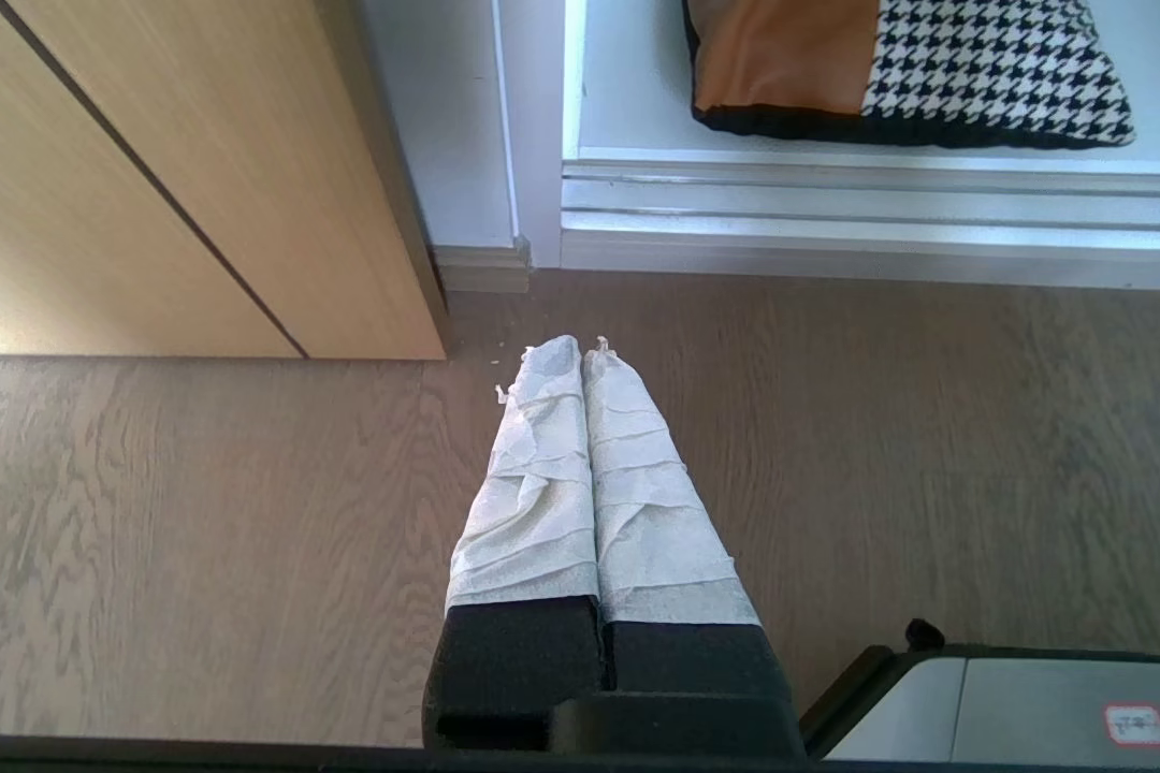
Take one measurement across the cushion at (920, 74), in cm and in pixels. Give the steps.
Physical size ≈ 40.0 cm
Endpoints: (692, 74), (1118, 74)
Size in pixels = 1118 − 692 = 426 px
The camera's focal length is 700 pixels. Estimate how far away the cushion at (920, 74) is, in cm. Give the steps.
Depth = focal length × physical size ÷ size in pixels = 700 × 40.0 ÷ 426 = 65.7 cm
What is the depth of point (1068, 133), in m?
0.676
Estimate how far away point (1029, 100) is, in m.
0.672
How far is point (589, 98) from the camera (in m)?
0.825
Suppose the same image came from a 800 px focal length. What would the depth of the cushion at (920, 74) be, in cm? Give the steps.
Depth = focal length × physical size ÷ size in pixels = 800 × 40.0 ÷ 426 = 75.1 cm
